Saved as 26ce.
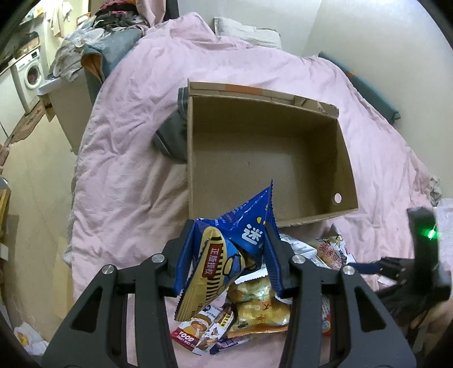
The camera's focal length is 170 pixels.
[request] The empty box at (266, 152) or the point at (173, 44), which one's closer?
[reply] The empty box at (266, 152).
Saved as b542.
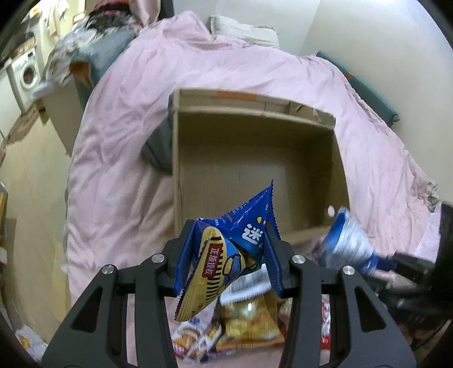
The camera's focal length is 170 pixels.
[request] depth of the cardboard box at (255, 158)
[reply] 13.1 inches.
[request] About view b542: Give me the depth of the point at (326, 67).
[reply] 33.5 inches.
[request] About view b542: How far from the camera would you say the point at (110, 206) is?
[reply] 10.0 inches.
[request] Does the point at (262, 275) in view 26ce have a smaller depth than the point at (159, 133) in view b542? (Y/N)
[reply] Y.
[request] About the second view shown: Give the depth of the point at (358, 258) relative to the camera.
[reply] 5.6 inches.
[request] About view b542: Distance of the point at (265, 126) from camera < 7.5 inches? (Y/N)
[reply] N.
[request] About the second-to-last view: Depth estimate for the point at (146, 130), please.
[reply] 13.8 inches.
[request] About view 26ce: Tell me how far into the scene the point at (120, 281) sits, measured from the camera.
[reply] 2.4 inches.
